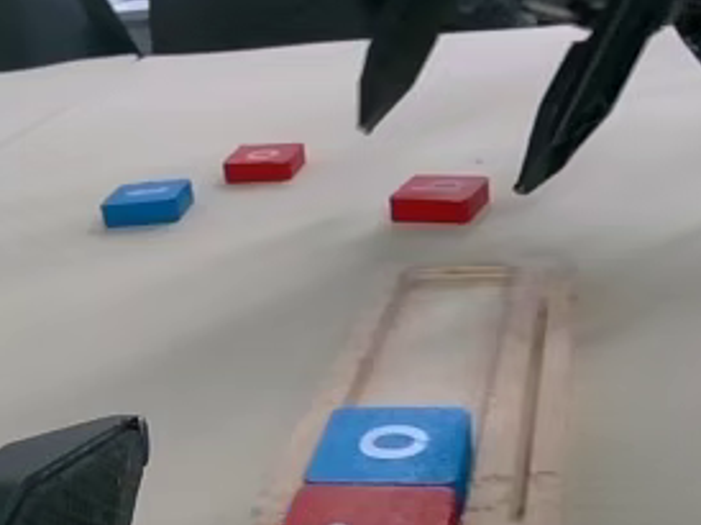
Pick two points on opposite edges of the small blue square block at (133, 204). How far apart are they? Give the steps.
Actual size ≈ 3.5 cm
Edge pixels: (102, 207), (191, 200)
Apparent size = √((191 − 102)² + (207 − 200)²) = 89 px
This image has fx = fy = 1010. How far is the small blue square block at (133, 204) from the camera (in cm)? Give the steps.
Distance = focal length × actual size ÷ apparent size = 1010 × 3.5 ÷ 89 = 39.7 cm
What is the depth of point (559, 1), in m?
0.329
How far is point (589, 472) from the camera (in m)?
0.219
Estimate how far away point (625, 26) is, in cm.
32.6
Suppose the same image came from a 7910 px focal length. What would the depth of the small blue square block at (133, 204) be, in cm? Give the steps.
Distance = focal length × actual size ÷ apparent size = 7910 × 3.5 ÷ 89 = 311.1 cm
